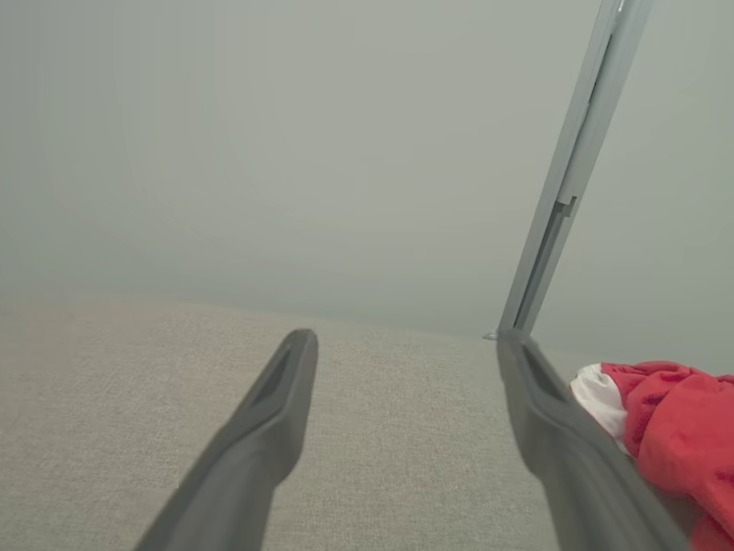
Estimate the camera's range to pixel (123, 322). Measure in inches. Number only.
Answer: 16.0
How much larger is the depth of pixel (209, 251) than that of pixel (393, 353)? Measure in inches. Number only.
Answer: 11.9
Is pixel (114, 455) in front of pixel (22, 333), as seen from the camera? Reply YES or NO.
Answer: YES
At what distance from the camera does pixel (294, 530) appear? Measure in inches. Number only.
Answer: 9.0
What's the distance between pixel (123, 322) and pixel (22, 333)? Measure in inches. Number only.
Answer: 2.7
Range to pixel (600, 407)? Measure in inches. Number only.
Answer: 12.8
